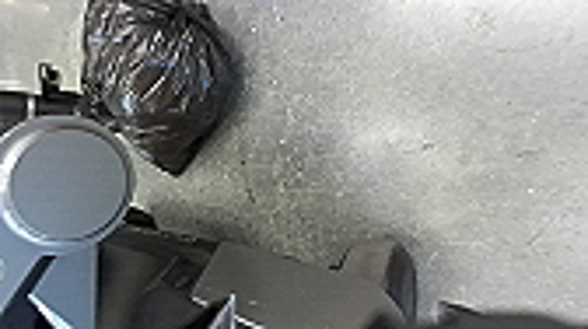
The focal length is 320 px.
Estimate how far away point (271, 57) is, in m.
0.550
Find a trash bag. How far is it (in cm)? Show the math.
Position in the image: (159, 78)
Edge pixels: (82, 87), (229, 87)
Apparent size = 229 - 82 = 147 px
True size ~ 23.1 cm
Depth = focal length * true size / apparent size = 320 * 23.1 / 147 = 50.3 cm
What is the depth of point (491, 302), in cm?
38.3
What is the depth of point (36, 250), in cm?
28.3
